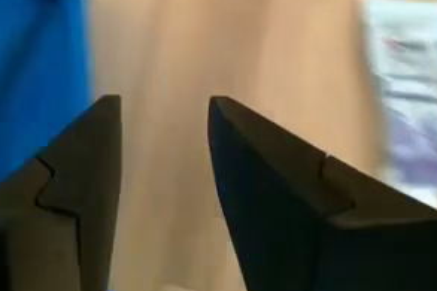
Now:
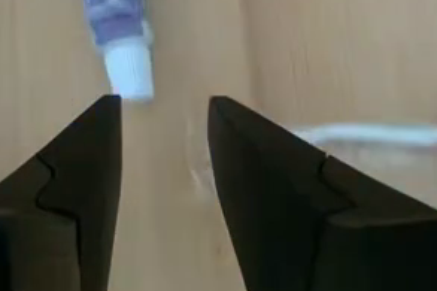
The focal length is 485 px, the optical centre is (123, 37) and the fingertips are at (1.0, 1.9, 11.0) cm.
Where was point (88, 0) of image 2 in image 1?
[397, 136]
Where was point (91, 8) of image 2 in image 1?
[398, 145]
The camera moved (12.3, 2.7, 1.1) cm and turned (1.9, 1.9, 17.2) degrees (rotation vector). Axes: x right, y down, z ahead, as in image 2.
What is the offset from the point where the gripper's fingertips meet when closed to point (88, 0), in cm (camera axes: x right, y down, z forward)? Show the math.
Match in image 1: (397, 136)
Lens distortion: small
Corrected for the turn = (397, 136) rotated by (-1.9, -1.9, -17.2) degrees = (397, 68)
Shift in x = 397 - 88 = 309 px
Pixels from centre = 397 - 123 = 274 px
Depth = (focal length · move right - pixels from centre · move ahead) / shift = (485 · 12.3 - 274 · 1.1) / 309 = (5965.5 - 301.4) / 309 = 5664.1 / 309 = 18.3 cm
Right of the camera = (x - centre x) · depth / focal length = (88 - 123) · 18.3 / 485 = -1.3 cm
Down from the camera = (y - centre y) · depth / focal length = (0 - 37) · 18.3 / 485 = -1.4 cm
Offset = (right, down, depth) - fingertips = (-1.3, -1.4, 18.3) - (1.0, 1.9, 11.0) = (-2.3, -3.3, 7.3) cm
Between the fingers? no
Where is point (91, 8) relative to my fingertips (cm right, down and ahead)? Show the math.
Match in image 1: (398, 145)
Lens distortion: small
Corrected for the turn = (398, 145) rotated by (-1.9, -1.9, -17.2) degrees = (400, 77)
Shift in x = 400 - 91 = 309 px
Pixels from centre = 400 - 123 = 277 px
Depth = (focal length · move right - pixels from centre · move ahead) / shift = (485 · 12.3 - 277 · 1.1) / 309 = (5965.5 - 304.7) / 309 = 5660.8 / 309 = 18.3 cm
Right of the camera = (x - centre x) · depth / focal length = (91 - 123) · 18.3 / 485 = -1.2 cm
Down from the camera = (y - centre y) · depth / focal length = (8 - 37) · 18.3 / 485 = -1.1 cm
Offset = (right, down, depth) - fingertips = (-1.2, -1.1, 18.3) - (1.0, 1.9, 11.0) = (-2.2, -3.0, 7.3) cm
Between the fingers? no
